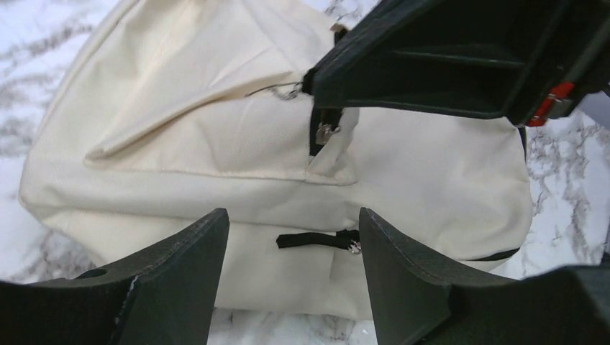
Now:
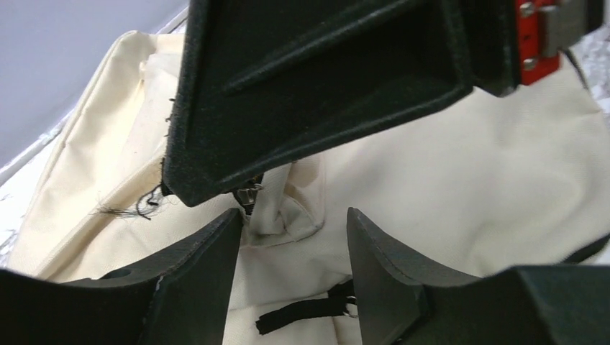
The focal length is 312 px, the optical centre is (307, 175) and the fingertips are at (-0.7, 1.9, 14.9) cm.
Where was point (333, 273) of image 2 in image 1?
[347, 219]
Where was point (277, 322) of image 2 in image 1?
[293, 242]
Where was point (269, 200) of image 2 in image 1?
[335, 147]
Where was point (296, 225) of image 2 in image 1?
[342, 174]
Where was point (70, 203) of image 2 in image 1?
[115, 85]
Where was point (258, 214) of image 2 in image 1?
[321, 156]
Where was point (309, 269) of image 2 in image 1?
[334, 210]
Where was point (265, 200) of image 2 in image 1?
[332, 146]
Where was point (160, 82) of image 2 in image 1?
[236, 11]
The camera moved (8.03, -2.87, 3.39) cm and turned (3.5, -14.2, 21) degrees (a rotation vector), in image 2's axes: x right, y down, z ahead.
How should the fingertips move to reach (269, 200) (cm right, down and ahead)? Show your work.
Match in image 1: (335, 147)
Lens distortion: small
Without the rotation = (335, 147) rotated by (-3.5, 14.2, -21) degrees = (405, 142)
Parallax in x = 405 - 269 = 136 px
Pixels from centre = 405 - 307 = 98 px
Depth = (focal length * move right - pixels from centre * move ahead) / parallax = (312 * 8.03 - 98 * 3.39) / 136 = (2505.36 - 332.22) / 136 = 2173.14 / 136 = 16.0 cm
Right of the camera = (x - centre x) * depth / focal length = (269 - 307) * 16.0 / 312 = -1.9 cm
Down from the camera = (y - centre y) * depth / focal length = (200 - 175) * 16.0 / 312 = 1.3 cm
Offset = (right, down, depth) - fingertips = (-1.9, 1.3, 16.0) - (-0.7, 1.9, 14.9) = (-1.2, -0.6, 1.1) cm
Would the fingertips close on that exact spot? maybe
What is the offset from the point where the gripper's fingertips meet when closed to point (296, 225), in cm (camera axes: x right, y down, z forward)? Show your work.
Match in image 1: (342, 174)
Lens distortion: small
Without the rotation = (342, 174) rotated by (-3.5, 14.2, -21) degrees = (423, 165)
Parallax in x = 423 - 296 = 127 px
Pixels from centre = 423 - 307 = 116 px
Depth = (focal length * move right - pixels from centre * move ahead) / parallax = (312 * 8.03 - 116 * 3.39) / 127 = (2505.36 - 393.24) / 127 = 2112.12 / 127 = 16.6 cm
Right of the camera = (x - centre x) * depth / focal length = (296 - 307) * 16.6 / 312 = -0.6 cm
Down from the camera = (y - centre y) * depth / focal length = (225 - 175) * 16.6 / 312 = 2.7 cm
Offset = (right, down, depth) - fingertips = (-0.6, 2.7, 16.6) - (-0.7, 1.9, 14.9) = (0.1, 0.8, 1.7) cm
Would the fingertips close on that exact spot? no
